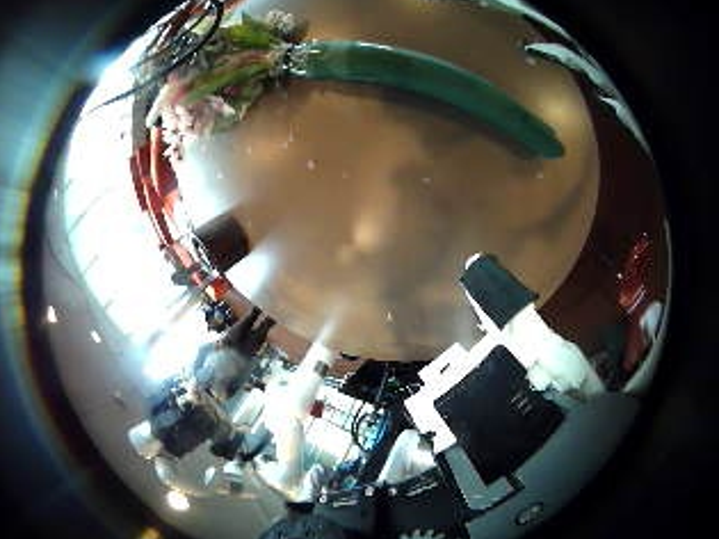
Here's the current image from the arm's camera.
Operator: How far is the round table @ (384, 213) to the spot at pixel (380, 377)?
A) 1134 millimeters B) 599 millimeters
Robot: B
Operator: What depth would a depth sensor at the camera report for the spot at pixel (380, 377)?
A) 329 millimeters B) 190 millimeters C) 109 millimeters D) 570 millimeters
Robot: D
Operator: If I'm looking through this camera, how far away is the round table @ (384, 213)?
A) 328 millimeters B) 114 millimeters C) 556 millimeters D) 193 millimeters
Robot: D
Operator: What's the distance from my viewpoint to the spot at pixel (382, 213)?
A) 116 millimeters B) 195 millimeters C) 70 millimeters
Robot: B
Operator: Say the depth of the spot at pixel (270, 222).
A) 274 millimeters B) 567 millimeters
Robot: A
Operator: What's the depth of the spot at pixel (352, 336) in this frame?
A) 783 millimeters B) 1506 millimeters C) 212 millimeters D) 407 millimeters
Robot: D
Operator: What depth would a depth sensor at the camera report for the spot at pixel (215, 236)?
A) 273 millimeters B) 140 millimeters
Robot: A
